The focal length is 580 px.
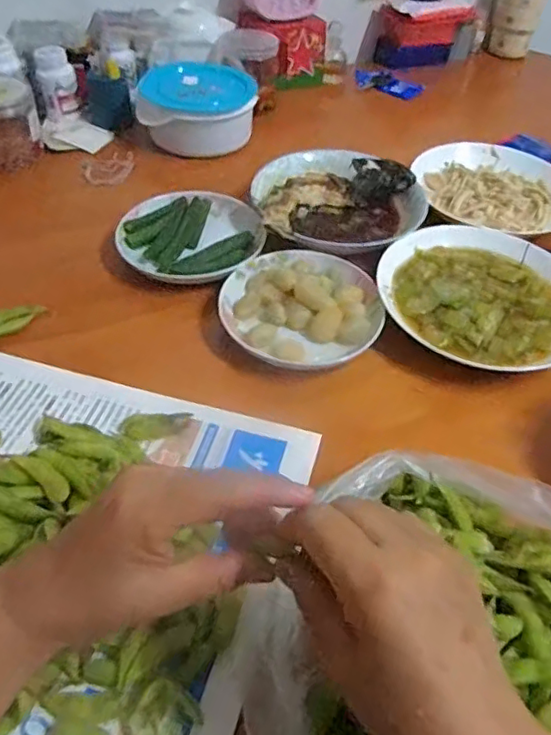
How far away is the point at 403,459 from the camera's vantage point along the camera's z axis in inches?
15.90

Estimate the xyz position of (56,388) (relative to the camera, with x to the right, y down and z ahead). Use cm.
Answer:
(-18.4, 1.6, 50.8)

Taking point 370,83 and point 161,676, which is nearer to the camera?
point 161,676

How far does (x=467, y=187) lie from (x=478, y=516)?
1.470 feet

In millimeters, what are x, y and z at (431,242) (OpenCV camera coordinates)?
(170, -137, 618)

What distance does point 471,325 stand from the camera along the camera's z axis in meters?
0.54

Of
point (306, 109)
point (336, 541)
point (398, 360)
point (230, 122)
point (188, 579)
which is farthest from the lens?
point (306, 109)

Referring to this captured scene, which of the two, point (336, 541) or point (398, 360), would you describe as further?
point (398, 360)

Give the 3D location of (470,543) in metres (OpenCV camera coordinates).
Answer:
(0.124, 0.110, 0.376)

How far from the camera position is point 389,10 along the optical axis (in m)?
0.98

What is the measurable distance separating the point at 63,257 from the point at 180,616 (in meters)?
0.40

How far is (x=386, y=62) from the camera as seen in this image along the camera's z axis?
1019 mm

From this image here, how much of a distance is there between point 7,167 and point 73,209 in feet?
0.47

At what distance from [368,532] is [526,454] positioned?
27.5cm

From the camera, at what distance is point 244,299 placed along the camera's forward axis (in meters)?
0.56

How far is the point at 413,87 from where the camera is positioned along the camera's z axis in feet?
3.15

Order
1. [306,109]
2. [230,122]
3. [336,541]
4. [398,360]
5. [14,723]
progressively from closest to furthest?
[336,541], [14,723], [398,360], [230,122], [306,109]

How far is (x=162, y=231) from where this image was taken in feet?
2.03

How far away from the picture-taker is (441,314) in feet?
1.81

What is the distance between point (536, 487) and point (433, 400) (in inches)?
5.91

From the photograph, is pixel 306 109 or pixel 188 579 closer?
pixel 188 579

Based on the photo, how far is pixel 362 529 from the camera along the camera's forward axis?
0.878 ft

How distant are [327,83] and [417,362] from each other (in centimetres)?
64.4
